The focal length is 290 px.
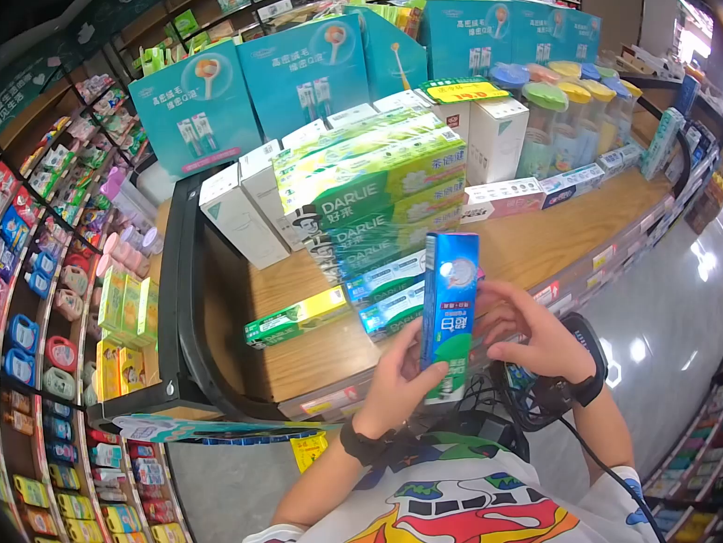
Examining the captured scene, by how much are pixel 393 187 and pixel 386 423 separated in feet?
0.917

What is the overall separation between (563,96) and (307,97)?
444 millimetres

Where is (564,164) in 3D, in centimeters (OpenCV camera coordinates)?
(42.8, -22.9, 46.3)

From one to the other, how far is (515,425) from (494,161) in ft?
1.693

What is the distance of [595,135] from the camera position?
1.449ft

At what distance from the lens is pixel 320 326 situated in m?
0.471

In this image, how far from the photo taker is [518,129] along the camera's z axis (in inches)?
14.99

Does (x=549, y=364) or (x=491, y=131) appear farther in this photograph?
(x=491, y=131)

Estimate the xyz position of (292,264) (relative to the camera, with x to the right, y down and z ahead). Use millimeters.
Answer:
(-138, -15, 562)

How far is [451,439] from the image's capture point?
17.70 inches

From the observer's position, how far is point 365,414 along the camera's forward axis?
0.305 metres

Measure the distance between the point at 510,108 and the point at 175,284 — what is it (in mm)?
580

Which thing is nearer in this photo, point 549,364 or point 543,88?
point 549,364

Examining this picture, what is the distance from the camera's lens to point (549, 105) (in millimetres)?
331

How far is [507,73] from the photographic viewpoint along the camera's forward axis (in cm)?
37.7

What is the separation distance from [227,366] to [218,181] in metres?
0.337

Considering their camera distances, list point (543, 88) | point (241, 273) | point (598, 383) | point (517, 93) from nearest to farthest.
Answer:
point (598, 383)
point (543, 88)
point (517, 93)
point (241, 273)

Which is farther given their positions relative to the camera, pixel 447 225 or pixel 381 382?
pixel 447 225

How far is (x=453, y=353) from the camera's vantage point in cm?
29.9

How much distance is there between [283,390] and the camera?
434mm

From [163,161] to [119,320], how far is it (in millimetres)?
359

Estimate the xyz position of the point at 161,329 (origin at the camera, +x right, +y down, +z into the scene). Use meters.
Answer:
(-0.278, 0.079, 0.322)

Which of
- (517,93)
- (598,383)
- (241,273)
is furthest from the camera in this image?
(241,273)
